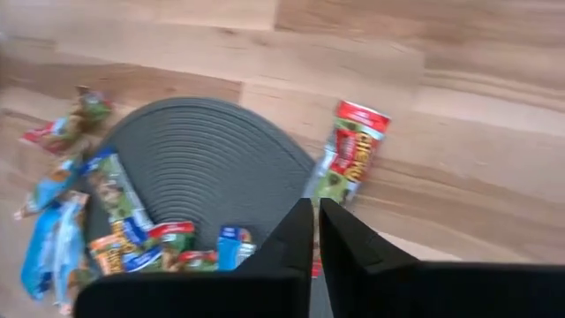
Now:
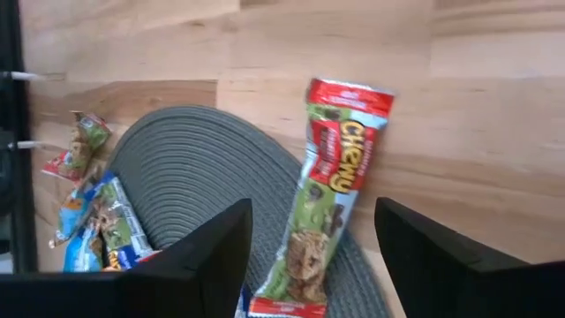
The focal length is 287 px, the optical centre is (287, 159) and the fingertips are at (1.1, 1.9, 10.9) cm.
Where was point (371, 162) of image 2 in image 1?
[368, 162]
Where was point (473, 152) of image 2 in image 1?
[435, 162]
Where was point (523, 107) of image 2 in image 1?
[467, 138]
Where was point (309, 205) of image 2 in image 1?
[328, 188]
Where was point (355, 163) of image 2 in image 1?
[364, 162]
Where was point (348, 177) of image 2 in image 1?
[358, 171]
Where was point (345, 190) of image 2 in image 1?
[355, 180]
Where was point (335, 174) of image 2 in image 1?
[349, 168]
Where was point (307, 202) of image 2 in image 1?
[327, 186]
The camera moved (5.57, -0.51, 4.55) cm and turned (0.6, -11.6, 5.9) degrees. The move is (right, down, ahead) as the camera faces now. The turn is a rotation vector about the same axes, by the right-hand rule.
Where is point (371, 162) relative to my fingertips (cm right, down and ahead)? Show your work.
In image 1: (368, 162)
Lens distortion: small
Without the rotation = (368, 162) rotated by (-0.6, 11.6, -5.9) degrees = (435, 153)
Disparity in x = 435 − 371 = 64 px
Pixels from centre = 435 − 287 = 148 px
Depth = (focal length × move right − pixels from centre × move ahead) ÷ disparity = (287 × 5.57 − 148 × 4.55) ÷ 64 = (1598.59 − 673.4) ÷ 64 = 925.19 ÷ 64 = 14.5 cm
Right of the camera = (x − centre x) × depth ÷ focal length = (371 − 287) × 14.5 ÷ 287 = 4.2 cm
Down from the camera = (y − centre y) × depth ÷ focal length = (162 − 159) × 14.5 ÷ 287 = 0.2 cm
Offset = (right, down, depth) − fingertips = (4.2, 0.2, 14.5) − (1.1, 1.9, 10.9) = (3.1, -1.7, 3.6) cm
Would the fingertips close on that exact spot? no
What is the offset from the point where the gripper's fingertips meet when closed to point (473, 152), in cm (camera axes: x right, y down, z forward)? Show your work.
In image 1: (435, 162)
Lens distortion: small
Without the rotation = (435, 162) rotated by (-0.6, 11.6, -5.9) degrees = (518, 145)
Disparity in x = 518 − 473 = 45 px
Pixels from centre = 518 − 287 = 231 px
Depth = (focal length × move right − pixels from centre × move ahead) ÷ disparity = (287 × 5.57 − 231 × 4.55) ÷ 45 = (1598.59 − 1051.05) ÷ 45 = 547.54 ÷ 45 = 12.2 cm
Right of the camera = (x − centre x) × depth ÷ focal length = (473 − 287) × 12.2 ÷ 287 = 7.9 cm
Down from the camera = (y − centre y) × depth ÷ focal length = (152 − 159) × 12.2 ÷ 287 = -0.3 cm
Offset = (right, down, depth) − fingertips = (7.9, -0.3, 12.2) − (1.1, 1.9, 10.9) = (6.8, -2.2, 1.3) cm
Would the fingertips close on that exact spot? no
